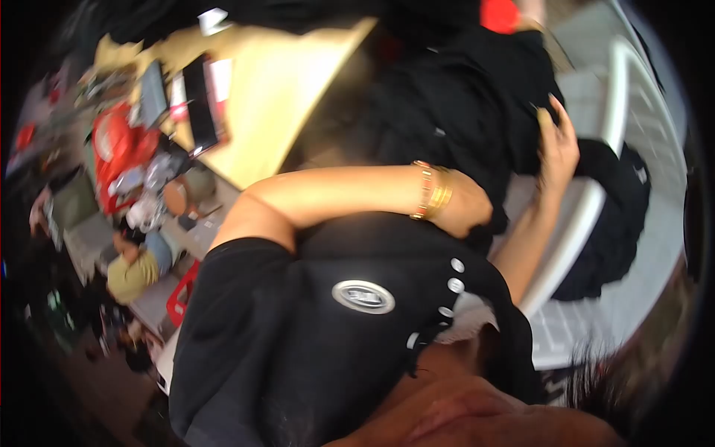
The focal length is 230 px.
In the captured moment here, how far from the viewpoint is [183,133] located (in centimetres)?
29.2

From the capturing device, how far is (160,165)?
449 mm

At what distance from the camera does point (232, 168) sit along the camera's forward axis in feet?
1.048

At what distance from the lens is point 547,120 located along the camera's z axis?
0.607ft

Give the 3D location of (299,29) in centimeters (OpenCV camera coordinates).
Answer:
(-6.8, -25.1, 20.6)

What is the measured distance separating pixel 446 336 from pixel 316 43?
346 mm

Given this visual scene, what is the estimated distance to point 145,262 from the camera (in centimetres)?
98.4

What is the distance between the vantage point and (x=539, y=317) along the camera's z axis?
1.550 feet

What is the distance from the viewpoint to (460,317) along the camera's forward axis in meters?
0.167

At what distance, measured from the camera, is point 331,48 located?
22.0 cm

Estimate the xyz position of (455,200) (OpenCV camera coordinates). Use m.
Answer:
(0.103, -0.026, 0.213)

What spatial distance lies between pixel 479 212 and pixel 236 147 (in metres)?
0.344

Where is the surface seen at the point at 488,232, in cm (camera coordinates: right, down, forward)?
(19.8, 1.0, 29.2)

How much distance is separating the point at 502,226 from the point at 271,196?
0.354m

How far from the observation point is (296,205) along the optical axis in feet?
0.787
